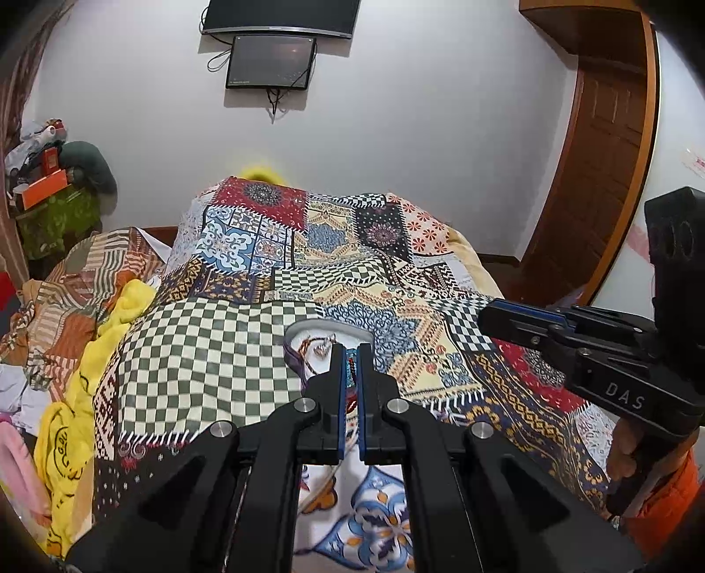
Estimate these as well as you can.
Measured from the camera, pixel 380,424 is 3 in away.
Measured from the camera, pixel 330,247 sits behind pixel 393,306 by 10 in.
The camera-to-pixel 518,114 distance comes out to 52 in.
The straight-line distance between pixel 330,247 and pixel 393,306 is 12 in.
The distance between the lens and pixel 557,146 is 58 in.
